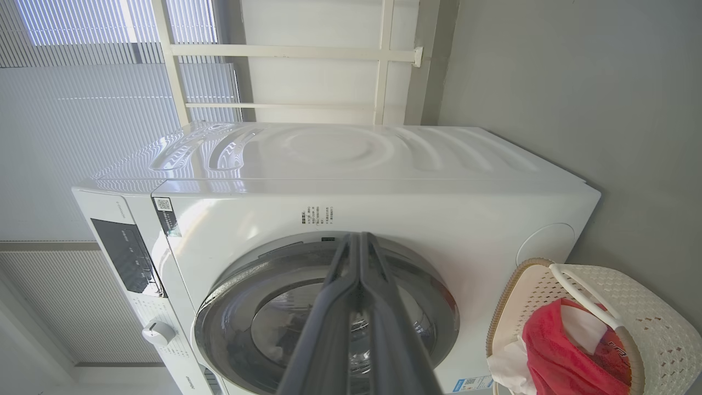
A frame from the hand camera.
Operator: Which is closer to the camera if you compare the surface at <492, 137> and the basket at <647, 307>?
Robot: the basket at <647, 307>
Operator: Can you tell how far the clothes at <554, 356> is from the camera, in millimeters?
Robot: 347 mm
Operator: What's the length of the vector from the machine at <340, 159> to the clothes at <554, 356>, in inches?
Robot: 16.2 in
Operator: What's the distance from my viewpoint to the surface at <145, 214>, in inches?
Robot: 14.3 in
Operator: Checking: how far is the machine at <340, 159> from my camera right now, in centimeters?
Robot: 44.1 cm
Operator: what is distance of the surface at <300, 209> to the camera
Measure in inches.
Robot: 14.5 in
